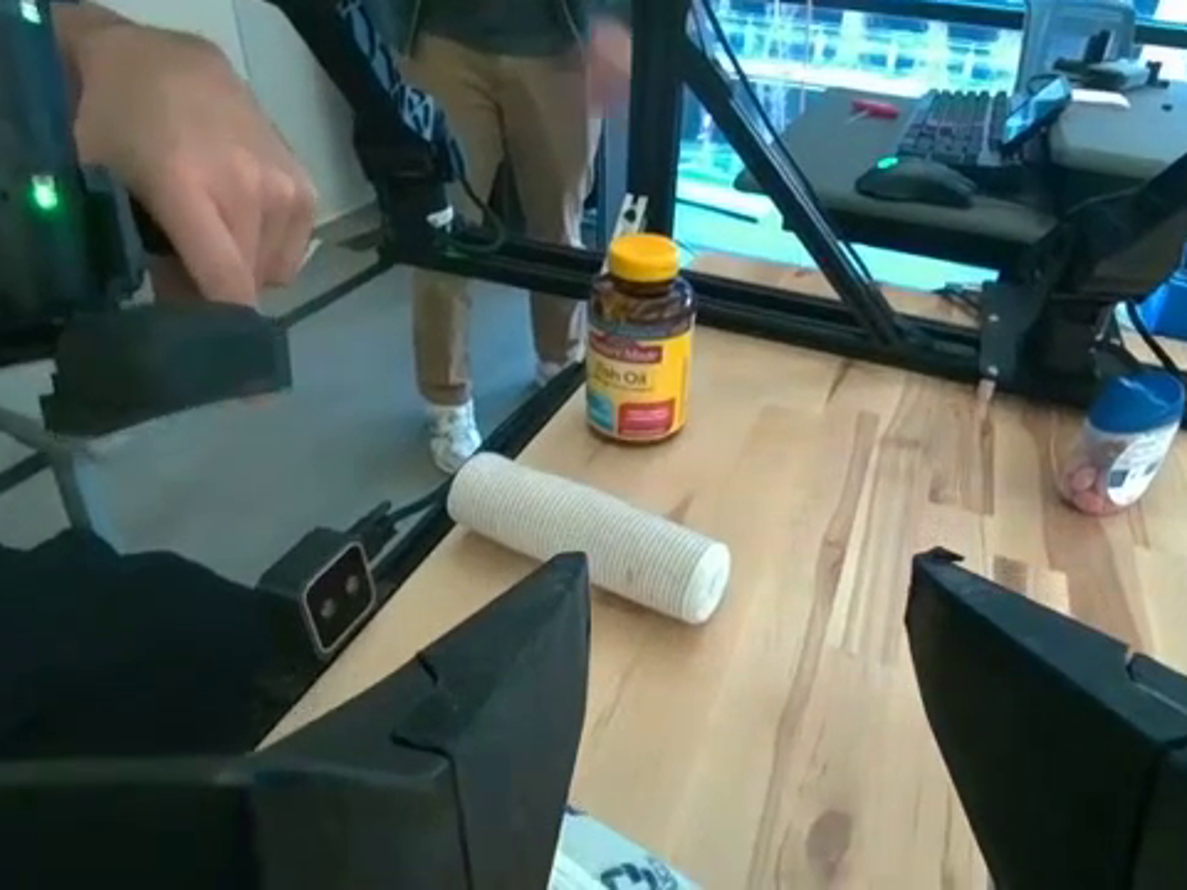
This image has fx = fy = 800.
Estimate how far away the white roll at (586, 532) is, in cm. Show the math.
True span ≈ 16.7 cm
Endpoints: (455, 476), (723, 591)
Apparent span = √((723 − 455)² + (591 − 476)²) = 292 px
Depth = focal length × true span ÷ apparent span = 800 × 16.7 ÷ 292 = 45.8 cm
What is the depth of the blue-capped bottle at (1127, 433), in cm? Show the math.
True span ≈ 10.3 cm
Endpoints: (1082, 511), (1163, 372)
Apparent span = √((1163 − 1082)² + (511 − 372)²) = 161 px
Depth = focal length × true span ÷ apparent span = 800 × 10.3 ÷ 161 = 51.2 cm
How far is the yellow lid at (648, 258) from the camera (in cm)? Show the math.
True span ≈ 4.4 cm
Endpoints: (609, 258), (678, 258)
Apparent span = 678 − 609 = 69 px
Depth = focal length × true span ÷ apparent span = 800 × 4.4 ÷ 69 = 51.0 cm
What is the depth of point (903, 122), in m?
1.16
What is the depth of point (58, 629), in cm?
43.6
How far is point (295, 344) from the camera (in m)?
2.31
